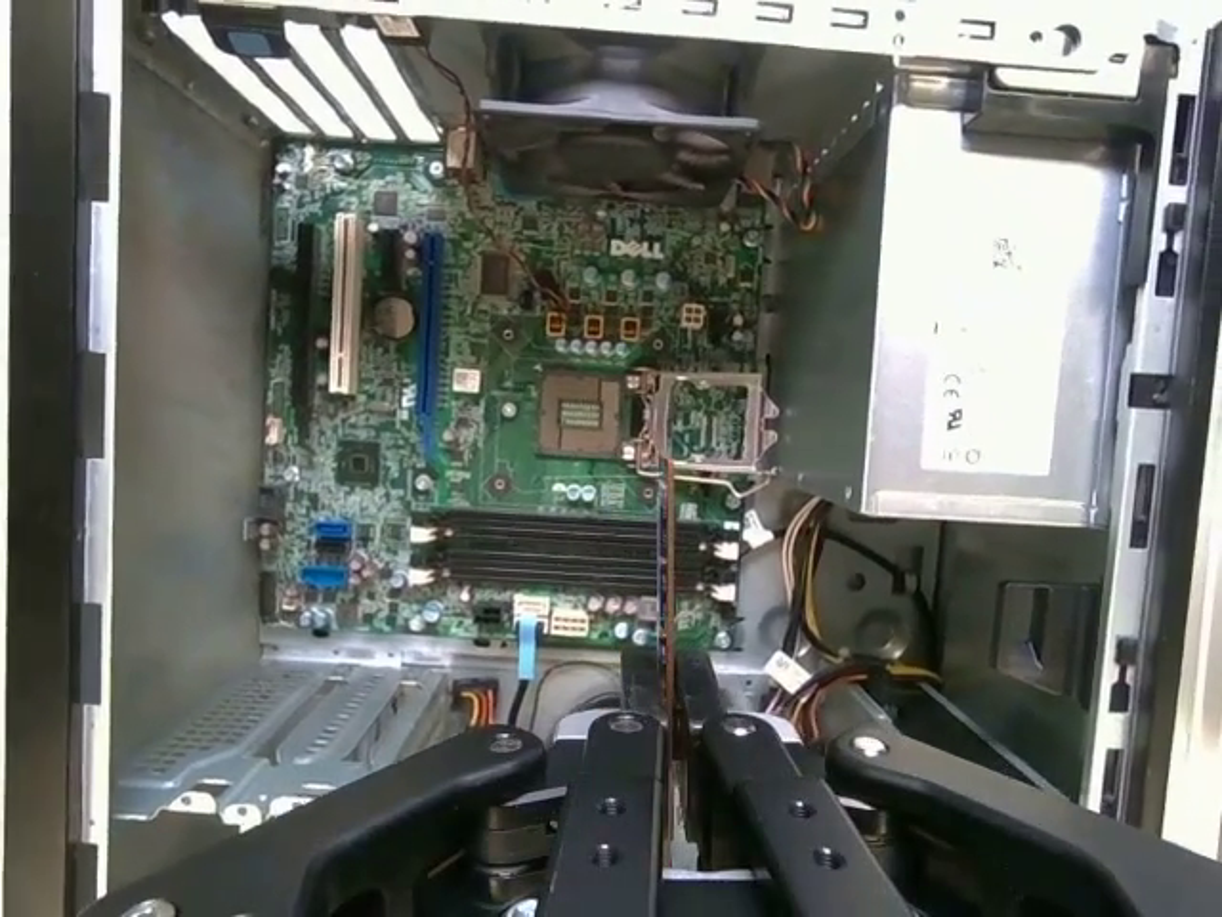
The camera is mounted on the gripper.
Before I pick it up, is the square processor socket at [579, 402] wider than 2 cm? Yes.
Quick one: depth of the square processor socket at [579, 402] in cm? 38.1 cm.
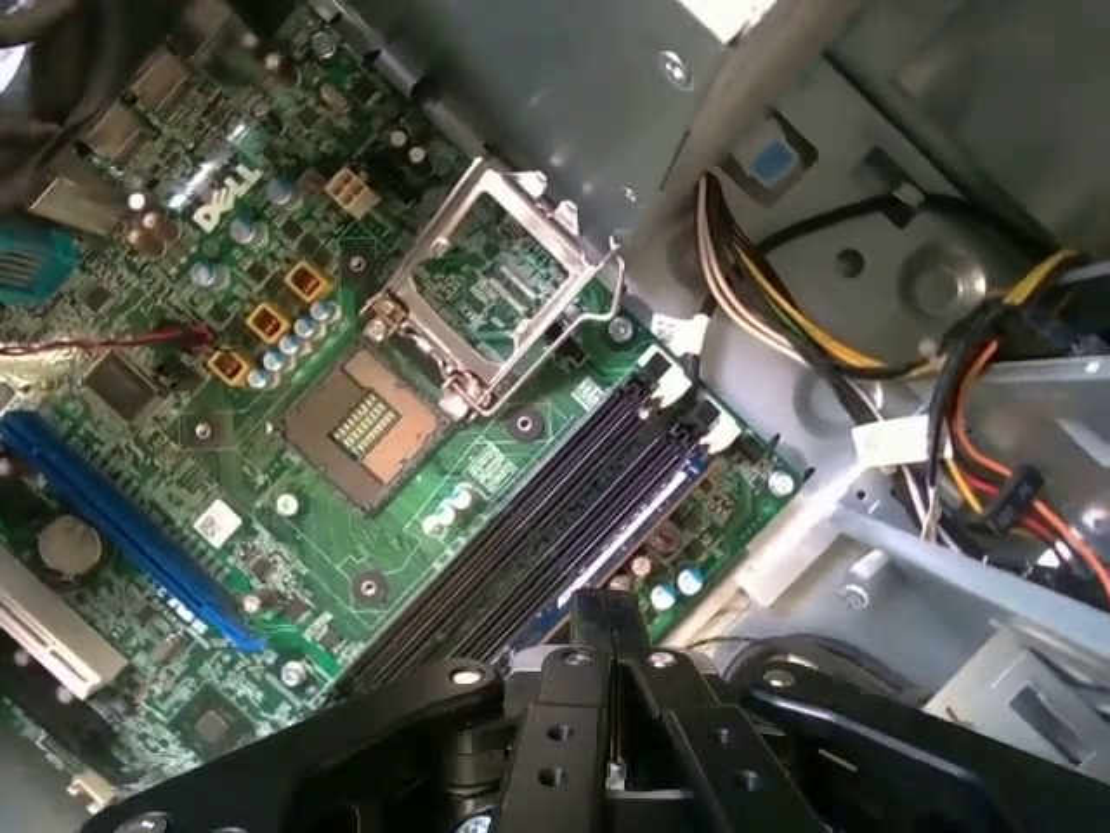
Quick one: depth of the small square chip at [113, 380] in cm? 22.2 cm.
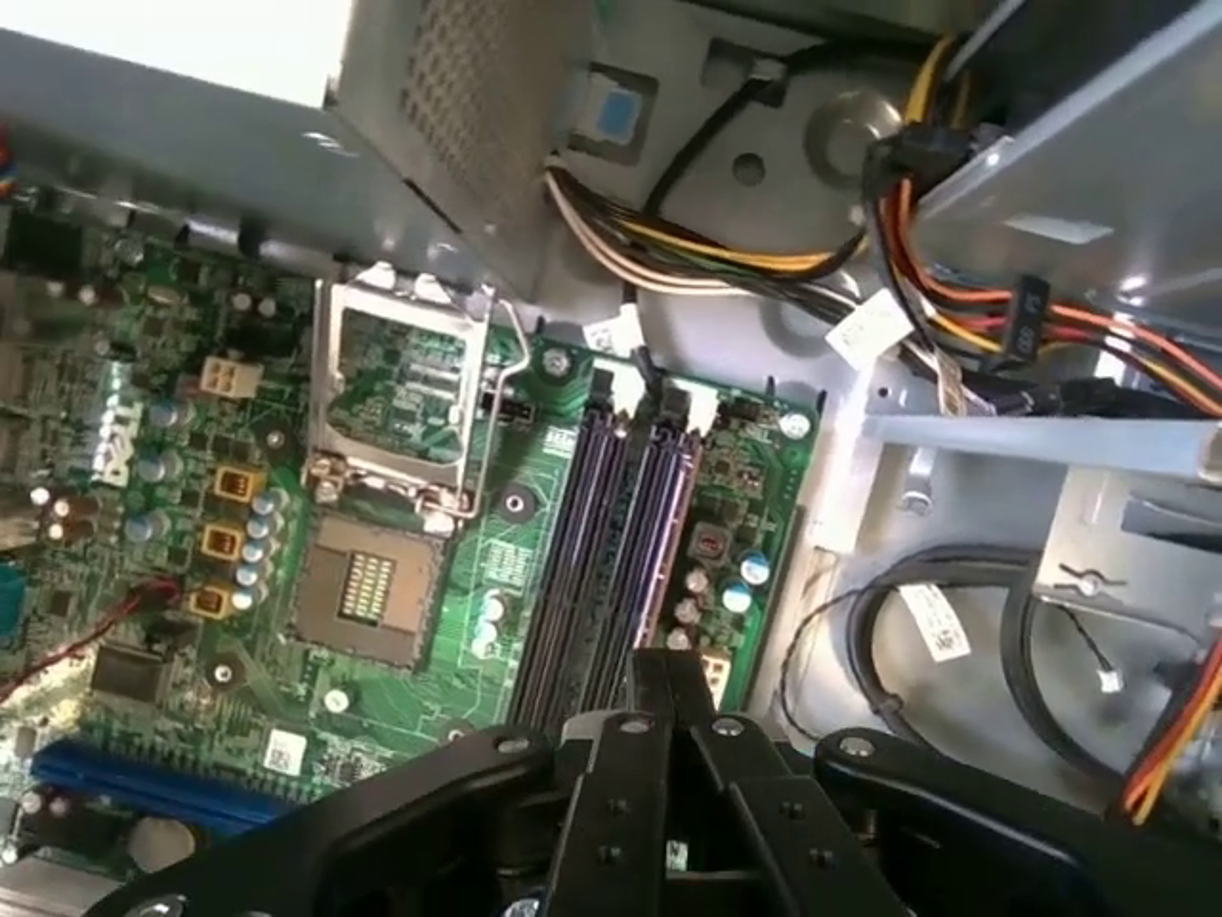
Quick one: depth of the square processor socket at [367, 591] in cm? 22.9 cm.
